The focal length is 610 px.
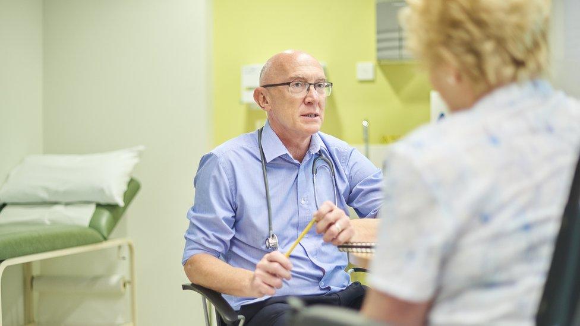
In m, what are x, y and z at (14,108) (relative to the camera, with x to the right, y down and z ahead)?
(-1.58, -0.31, 3.51)

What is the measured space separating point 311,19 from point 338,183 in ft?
6.56

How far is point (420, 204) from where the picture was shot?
2.54 feet

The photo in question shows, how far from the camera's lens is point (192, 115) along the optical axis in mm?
3654

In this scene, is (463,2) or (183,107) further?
(183,107)

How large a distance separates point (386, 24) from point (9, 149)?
2.26 metres

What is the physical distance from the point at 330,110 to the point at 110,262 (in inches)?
63.9

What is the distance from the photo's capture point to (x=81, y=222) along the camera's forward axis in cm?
310

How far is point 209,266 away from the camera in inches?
71.6

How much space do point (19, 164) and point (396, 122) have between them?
2232 millimetres

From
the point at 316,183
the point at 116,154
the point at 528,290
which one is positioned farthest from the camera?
the point at 116,154

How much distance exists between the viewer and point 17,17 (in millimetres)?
3562

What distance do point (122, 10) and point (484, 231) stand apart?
337cm

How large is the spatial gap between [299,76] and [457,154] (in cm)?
142

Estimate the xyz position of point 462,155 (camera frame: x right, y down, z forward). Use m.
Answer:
(0.22, -0.01, 0.79)

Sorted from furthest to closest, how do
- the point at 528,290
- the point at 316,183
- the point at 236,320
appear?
the point at 316,183 > the point at 236,320 > the point at 528,290

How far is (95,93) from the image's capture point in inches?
148

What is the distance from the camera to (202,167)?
2027 mm

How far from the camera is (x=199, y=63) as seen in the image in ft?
12.0

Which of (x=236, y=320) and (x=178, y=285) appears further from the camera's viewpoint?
(x=178, y=285)

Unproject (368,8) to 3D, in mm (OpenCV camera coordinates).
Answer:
(482, -957, 3785)

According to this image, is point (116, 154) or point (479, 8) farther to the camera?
point (116, 154)

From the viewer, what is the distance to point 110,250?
12.0ft
